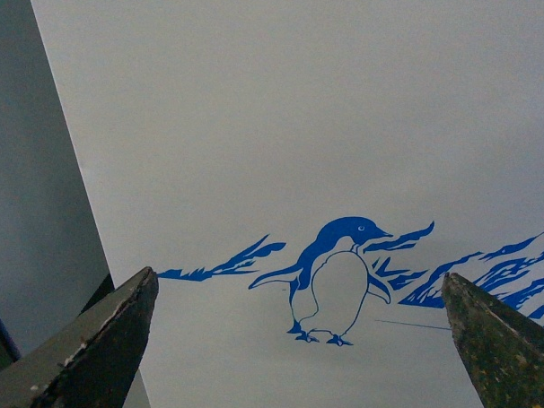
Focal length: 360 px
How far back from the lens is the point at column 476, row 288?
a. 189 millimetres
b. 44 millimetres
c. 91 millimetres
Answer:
c
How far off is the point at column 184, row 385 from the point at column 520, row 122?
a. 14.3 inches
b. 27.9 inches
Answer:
a
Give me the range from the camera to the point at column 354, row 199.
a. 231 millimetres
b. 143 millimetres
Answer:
a
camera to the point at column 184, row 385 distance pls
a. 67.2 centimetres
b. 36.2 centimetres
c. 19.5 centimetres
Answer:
b
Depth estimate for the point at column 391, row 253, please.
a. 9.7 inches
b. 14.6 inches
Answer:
a
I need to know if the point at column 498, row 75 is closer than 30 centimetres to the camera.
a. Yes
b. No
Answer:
a
